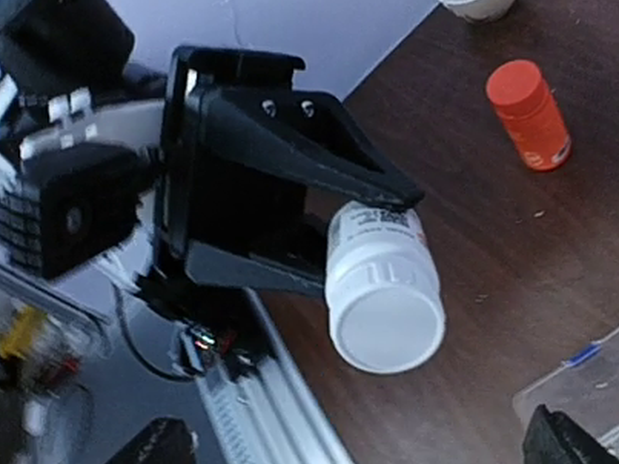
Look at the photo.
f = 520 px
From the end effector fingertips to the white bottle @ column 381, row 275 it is 5 cm.
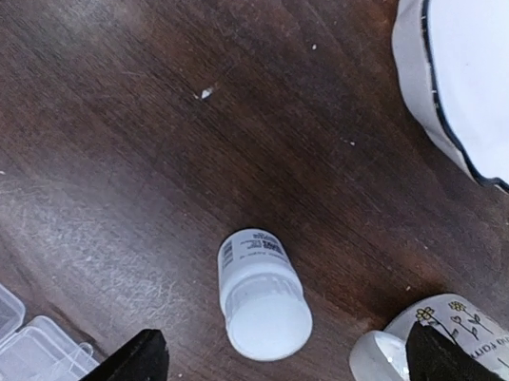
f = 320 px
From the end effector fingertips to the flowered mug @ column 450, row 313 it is 12 cm.
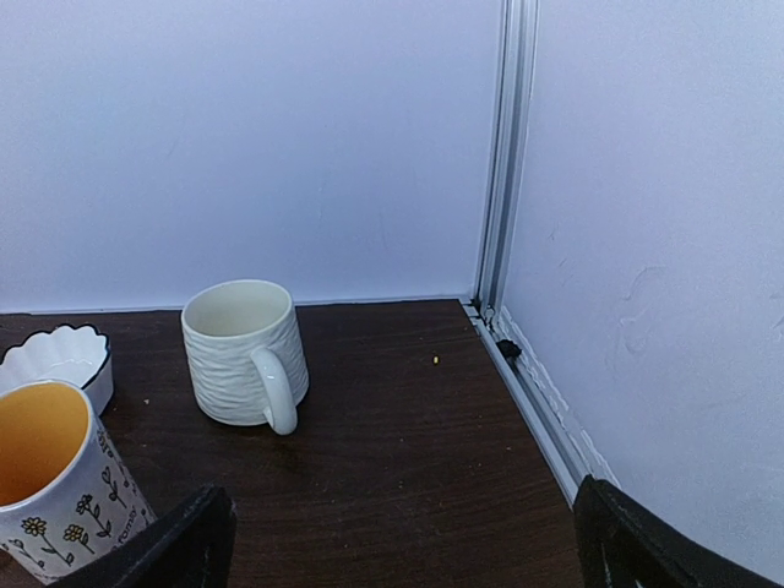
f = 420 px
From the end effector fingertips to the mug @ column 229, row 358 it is 22 cm.
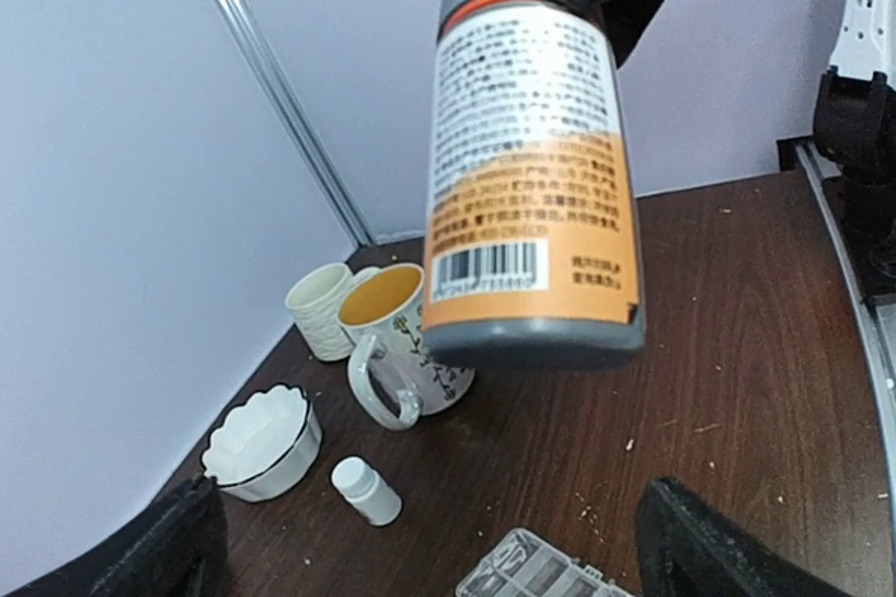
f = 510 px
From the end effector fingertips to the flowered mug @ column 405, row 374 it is 33 cm.
